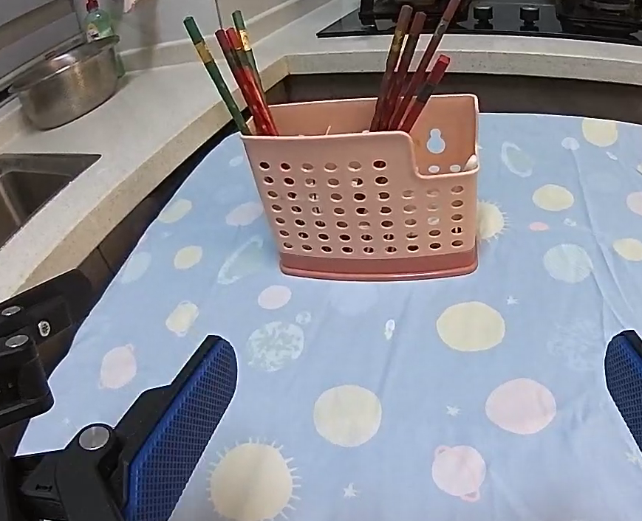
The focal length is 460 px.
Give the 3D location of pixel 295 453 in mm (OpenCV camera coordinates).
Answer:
(-23, 135, 302)

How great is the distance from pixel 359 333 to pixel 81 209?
369 mm

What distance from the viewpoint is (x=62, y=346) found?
471 mm

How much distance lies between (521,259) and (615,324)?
0.357 ft

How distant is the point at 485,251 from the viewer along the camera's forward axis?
40.6cm

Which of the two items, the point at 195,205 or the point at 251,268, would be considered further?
the point at 195,205

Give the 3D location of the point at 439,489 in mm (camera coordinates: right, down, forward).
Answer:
(68, 148, 259)

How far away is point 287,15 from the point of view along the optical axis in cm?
100.5

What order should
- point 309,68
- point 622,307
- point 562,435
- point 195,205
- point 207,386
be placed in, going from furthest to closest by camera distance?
point 309,68 > point 195,205 > point 622,307 > point 562,435 > point 207,386

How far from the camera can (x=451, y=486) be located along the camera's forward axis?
258 mm

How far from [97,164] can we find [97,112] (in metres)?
0.285

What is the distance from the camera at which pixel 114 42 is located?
80.4 centimetres

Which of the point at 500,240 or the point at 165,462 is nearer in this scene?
the point at 165,462

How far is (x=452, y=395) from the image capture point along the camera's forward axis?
1.011 ft

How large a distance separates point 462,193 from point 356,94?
53.9 cm

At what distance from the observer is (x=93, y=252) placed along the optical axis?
0.520 metres

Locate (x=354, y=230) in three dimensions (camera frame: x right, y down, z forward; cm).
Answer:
(2.8, -2.5, 38.0)

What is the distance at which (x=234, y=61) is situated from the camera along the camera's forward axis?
0.356m

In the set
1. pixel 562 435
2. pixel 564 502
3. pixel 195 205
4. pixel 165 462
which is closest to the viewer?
pixel 165 462

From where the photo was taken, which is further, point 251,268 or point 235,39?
point 251,268

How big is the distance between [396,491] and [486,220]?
28.3cm

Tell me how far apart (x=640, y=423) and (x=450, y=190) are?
275 millimetres

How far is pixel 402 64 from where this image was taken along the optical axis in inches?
13.06
